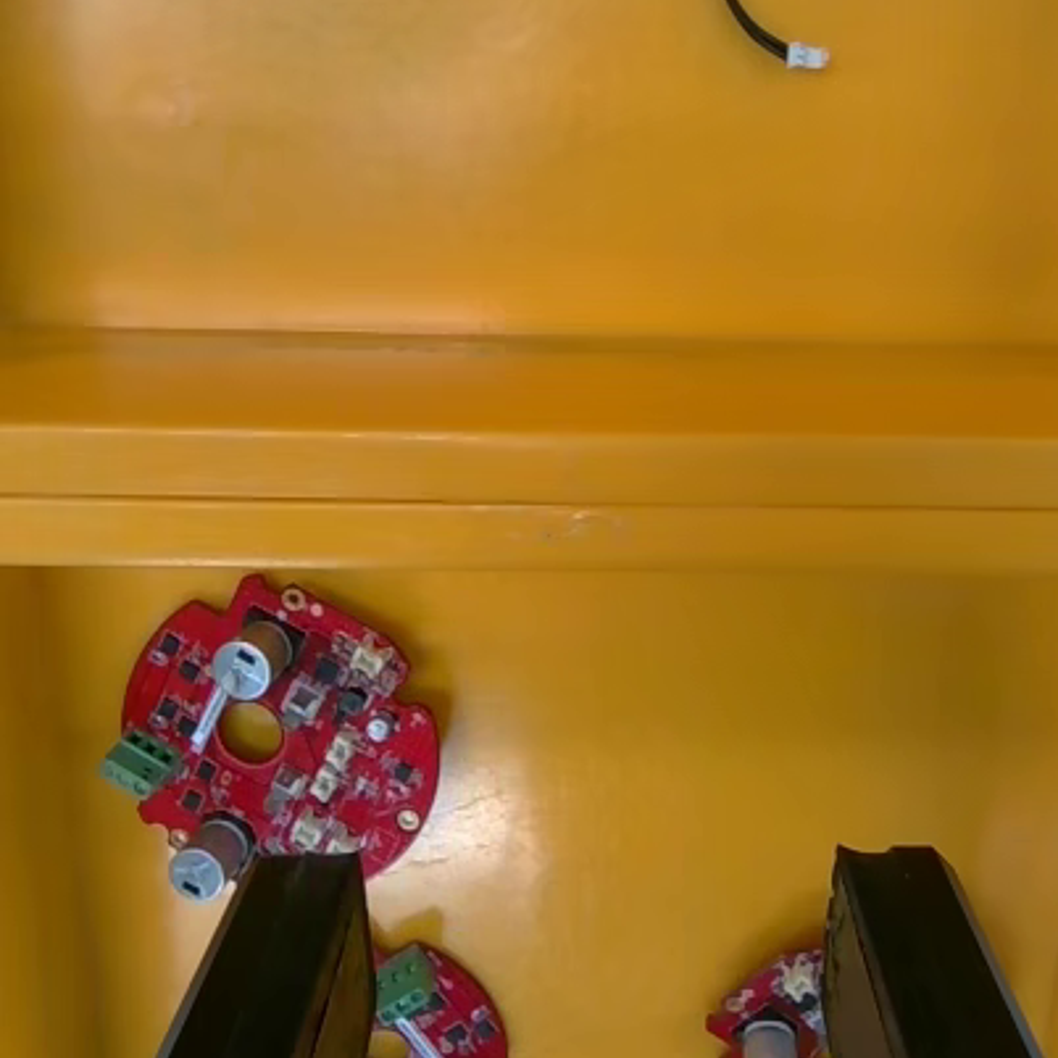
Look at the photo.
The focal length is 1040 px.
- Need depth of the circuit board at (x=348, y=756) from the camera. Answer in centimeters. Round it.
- 28cm
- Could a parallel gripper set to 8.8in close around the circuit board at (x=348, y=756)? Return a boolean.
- true
